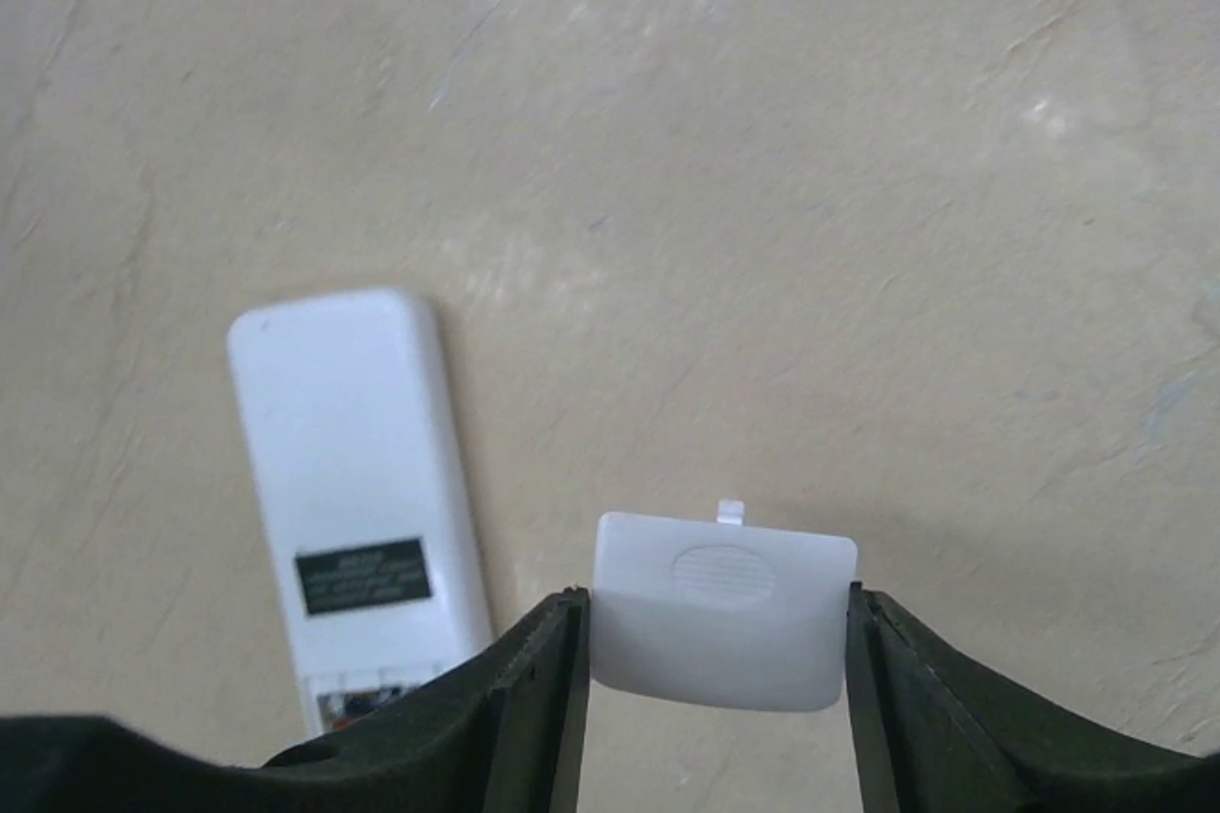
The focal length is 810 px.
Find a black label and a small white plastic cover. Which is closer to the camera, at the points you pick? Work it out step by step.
Black label: pixel (355, 577), depth ≈ 21.1 cm
Small white plastic cover: pixel (719, 595), depth ≈ 15.1 cm
Compare the depths: 15.1 < 21.1
Answer: small white plastic cover
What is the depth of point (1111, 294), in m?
0.20
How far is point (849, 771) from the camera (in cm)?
22.2
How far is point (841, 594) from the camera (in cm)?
15.2
